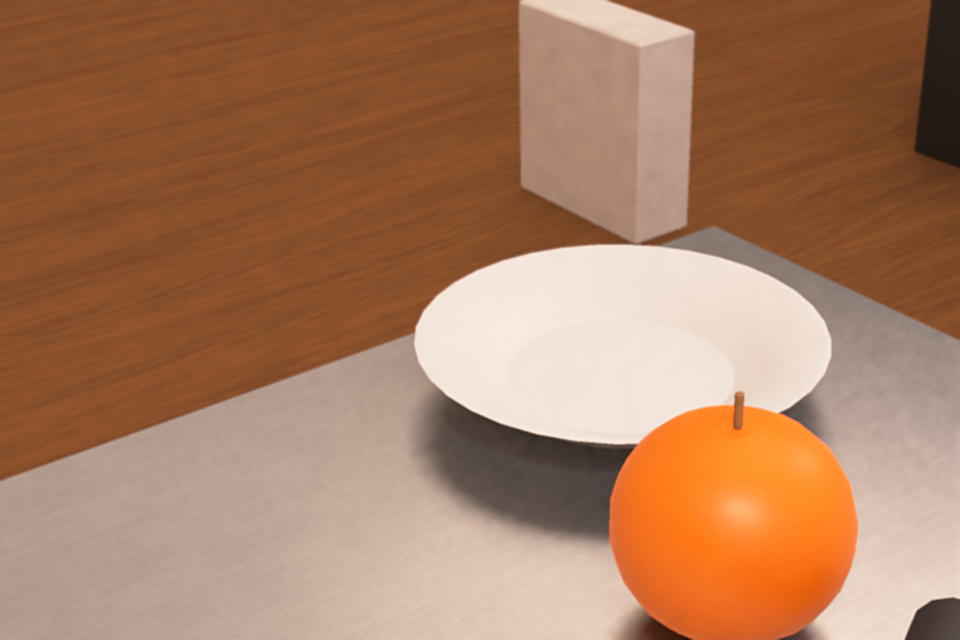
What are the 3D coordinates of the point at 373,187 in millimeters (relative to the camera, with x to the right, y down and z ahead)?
(-204, -254, 3039)

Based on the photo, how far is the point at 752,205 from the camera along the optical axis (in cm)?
292.2

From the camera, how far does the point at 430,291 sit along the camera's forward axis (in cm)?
264.4

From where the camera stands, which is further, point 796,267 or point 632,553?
point 796,267

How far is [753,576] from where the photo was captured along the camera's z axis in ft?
1.279

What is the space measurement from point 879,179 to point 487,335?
2.583 m

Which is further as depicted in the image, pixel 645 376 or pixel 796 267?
pixel 796 267

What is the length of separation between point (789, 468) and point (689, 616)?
4.5cm

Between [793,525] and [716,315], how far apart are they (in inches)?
7.34

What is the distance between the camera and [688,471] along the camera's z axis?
398 mm

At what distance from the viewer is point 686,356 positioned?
55.5 centimetres

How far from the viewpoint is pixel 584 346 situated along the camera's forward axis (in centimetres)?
56.3

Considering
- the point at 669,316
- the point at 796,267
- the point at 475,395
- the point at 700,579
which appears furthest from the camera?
the point at 796,267

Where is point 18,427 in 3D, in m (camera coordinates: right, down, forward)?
(-0.667, 0.155, 2.292)

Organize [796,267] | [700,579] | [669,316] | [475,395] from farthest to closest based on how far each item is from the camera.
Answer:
[796,267]
[669,316]
[475,395]
[700,579]

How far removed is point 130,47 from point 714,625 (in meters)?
3.630

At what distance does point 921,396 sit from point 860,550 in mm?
94

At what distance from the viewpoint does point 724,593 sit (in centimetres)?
39.2

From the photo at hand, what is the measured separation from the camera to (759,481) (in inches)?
15.48

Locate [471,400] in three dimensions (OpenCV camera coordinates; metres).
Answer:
(-0.003, 0.026, 0.503)

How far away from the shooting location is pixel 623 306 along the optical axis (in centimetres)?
58.3

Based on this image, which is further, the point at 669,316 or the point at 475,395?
the point at 669,316

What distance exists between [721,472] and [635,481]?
0.024m
